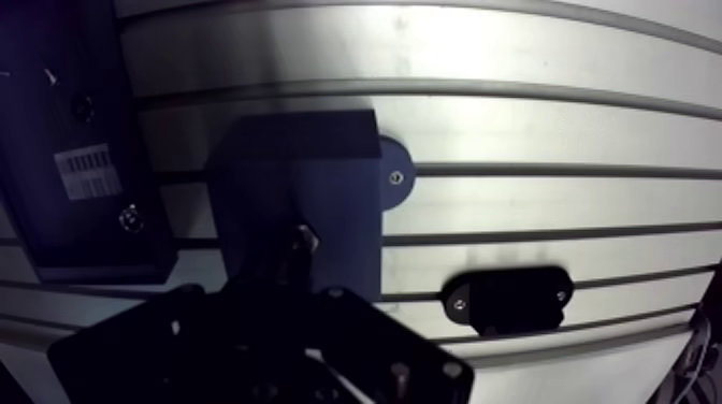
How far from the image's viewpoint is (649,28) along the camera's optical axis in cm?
19.2

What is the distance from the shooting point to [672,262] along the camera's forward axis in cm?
28.1

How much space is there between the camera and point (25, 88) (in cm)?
19.6

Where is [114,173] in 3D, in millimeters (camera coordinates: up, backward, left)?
(25, -230, 155)

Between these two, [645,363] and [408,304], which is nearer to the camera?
[408,304]

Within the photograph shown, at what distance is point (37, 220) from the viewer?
0.243m

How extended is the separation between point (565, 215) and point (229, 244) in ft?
0.702

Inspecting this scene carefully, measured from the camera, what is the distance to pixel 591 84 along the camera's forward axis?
0.209 metres

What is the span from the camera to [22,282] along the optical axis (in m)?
0.290

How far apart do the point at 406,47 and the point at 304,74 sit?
5.6cm

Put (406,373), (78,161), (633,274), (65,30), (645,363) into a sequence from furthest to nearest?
(645,363)
(633,274)
(78,161)
(65,30)
(406,373)

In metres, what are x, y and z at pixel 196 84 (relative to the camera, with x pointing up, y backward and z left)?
(0.072, -0.210, 0.090)

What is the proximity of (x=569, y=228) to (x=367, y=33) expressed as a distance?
187 millimetres

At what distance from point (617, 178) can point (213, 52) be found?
0.878ft

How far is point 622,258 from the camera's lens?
27.6 centimetres

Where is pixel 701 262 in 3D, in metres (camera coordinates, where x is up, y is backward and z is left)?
(-0.046, -0.283, -0.322)

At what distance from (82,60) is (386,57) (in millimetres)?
179

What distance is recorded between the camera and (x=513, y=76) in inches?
8.23

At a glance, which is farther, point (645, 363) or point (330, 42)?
point (645, 363)

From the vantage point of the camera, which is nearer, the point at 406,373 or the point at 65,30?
the point at 406,373

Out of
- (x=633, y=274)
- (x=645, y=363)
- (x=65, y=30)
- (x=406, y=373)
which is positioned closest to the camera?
(x=406, y=373)

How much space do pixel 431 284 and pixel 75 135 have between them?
0.261m

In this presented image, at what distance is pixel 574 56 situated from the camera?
0.201 meters
